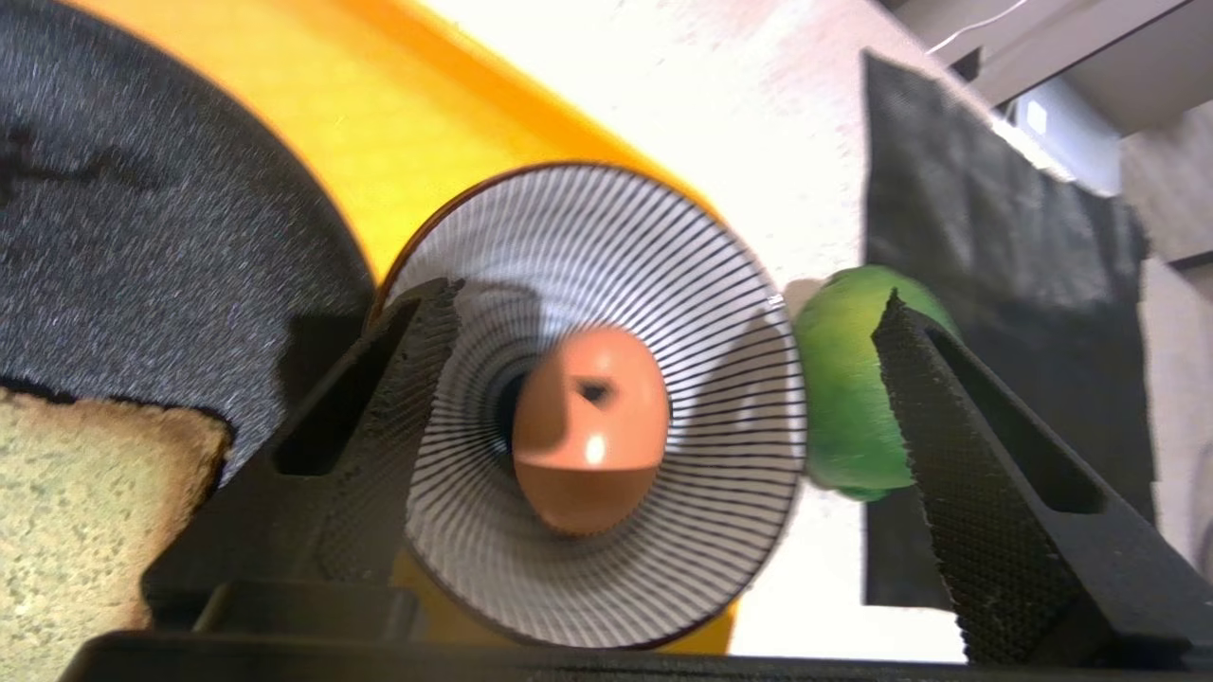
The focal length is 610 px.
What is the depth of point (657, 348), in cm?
17.9
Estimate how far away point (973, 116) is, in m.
0.366
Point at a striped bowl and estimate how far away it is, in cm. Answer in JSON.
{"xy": [727, 430], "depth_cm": 17.3}
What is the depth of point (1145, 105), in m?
1.678
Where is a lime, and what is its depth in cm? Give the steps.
Pixel: (842, 379)
Opposite edges: (868, 265), (893, 490)
Size in pixels = sqrt((893 - 868)^2 + (490 - 265)^2) = 226 px
Real size ≈ 8.0 cm
Distance = focal length * real size / size in pixels = 610 * 8.0 / 226 = 21.6 cm
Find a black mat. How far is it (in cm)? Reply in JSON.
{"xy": [986, 238], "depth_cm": 34.4}
